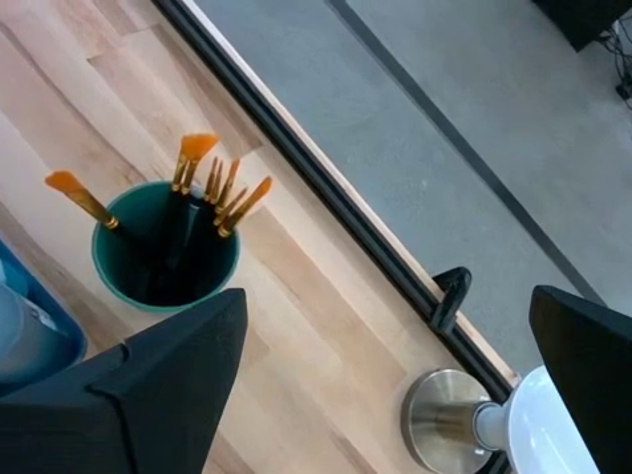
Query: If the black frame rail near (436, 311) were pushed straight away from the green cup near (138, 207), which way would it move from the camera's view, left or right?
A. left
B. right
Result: B.
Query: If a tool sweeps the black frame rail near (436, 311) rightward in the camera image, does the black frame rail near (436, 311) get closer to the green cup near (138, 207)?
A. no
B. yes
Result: A.
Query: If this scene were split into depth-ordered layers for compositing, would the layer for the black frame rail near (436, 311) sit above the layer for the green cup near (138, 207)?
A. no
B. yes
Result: A.
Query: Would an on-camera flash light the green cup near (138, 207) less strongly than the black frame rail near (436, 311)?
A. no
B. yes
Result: A.
